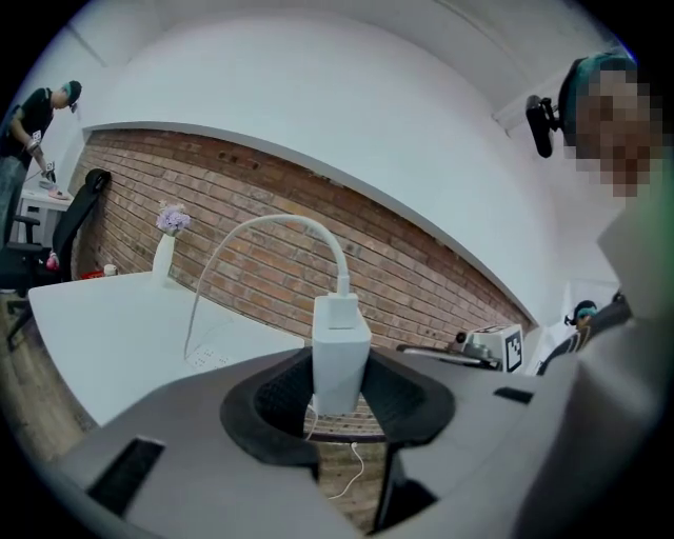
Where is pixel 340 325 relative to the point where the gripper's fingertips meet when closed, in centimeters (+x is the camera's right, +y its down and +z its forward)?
(-0.6, -2.2, -2.3)

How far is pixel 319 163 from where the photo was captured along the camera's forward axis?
1.738 feet

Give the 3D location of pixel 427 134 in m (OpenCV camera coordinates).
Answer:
(0.442, -0.668, 0.582)

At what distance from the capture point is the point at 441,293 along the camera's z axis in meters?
0.812

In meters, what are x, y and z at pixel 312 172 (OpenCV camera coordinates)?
(-0.111, -0.436, 0.641)

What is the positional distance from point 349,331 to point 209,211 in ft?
2.676

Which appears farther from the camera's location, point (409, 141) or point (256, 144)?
point (409, 141)

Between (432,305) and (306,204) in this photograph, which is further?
(432,305)

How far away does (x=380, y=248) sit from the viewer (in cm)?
72.2

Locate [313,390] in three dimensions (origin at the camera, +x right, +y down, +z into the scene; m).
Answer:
(-0.016, 0.080, 0.090)

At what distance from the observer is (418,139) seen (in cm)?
57.4

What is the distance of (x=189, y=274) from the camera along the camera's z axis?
1.891ft

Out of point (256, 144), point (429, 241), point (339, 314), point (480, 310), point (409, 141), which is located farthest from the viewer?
point (480, 310)

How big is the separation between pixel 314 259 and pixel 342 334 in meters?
0.602

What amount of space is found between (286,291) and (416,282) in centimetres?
63.5

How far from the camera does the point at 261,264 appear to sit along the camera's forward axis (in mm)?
634

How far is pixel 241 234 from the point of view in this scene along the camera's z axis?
2.004 ft

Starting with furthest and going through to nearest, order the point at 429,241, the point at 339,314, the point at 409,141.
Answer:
1. the point at 429,241
2. the point at 409,141
3. the point at 339,314

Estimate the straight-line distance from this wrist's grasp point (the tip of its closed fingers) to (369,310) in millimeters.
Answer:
655

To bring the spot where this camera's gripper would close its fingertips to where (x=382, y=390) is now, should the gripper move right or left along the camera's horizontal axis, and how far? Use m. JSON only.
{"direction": "right", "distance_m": 0.017}

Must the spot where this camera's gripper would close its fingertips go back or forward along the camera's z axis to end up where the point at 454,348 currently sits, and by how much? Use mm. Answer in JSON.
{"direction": "forward", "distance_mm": 91}

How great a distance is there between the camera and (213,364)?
12.31 inches

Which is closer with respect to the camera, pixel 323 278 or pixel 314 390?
pixel 314 390

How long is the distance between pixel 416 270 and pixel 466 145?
2.679 feet

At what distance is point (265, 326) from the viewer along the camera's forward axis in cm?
63.0

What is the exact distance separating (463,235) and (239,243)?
1.028 metres

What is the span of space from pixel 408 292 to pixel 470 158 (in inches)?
34.02
